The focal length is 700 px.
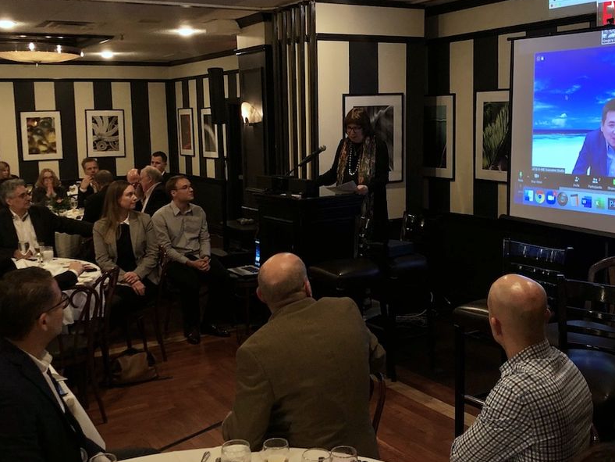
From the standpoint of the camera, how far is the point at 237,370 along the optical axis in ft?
7.77

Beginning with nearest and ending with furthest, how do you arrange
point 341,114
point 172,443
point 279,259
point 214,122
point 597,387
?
1. point 279,259
2. point 597,387
3. point 172,443
4. point 341,114
5. point 214,122

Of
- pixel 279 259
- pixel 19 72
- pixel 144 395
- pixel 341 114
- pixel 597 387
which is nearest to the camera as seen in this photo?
pixel 279 259

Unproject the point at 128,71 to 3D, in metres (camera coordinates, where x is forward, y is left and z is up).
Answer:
(13.32, 3.42, 3.04)

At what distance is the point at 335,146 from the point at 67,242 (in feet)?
9.17

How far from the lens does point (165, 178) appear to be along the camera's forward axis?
13.4m

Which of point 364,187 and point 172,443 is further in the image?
point 364,187

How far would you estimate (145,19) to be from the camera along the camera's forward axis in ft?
25.1

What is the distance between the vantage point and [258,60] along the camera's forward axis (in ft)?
24.3

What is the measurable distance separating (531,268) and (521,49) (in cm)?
215

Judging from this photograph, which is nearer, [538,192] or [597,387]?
[597,387]

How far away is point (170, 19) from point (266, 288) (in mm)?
5909

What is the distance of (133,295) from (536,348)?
3884 mm

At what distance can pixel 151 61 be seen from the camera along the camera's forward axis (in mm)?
13342

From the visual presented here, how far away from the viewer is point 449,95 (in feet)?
22.4

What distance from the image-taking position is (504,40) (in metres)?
6.12

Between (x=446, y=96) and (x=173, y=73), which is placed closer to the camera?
(x=446, y=96)

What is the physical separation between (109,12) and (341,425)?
5.93 metres

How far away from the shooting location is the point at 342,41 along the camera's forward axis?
6.52m

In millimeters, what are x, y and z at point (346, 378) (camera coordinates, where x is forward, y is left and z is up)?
(2401, -131, -503)

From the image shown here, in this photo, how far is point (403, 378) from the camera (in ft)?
16.9

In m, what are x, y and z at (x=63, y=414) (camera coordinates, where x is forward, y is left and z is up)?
(2.35, 0.82, -0.61)

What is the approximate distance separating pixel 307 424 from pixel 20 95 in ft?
38.3
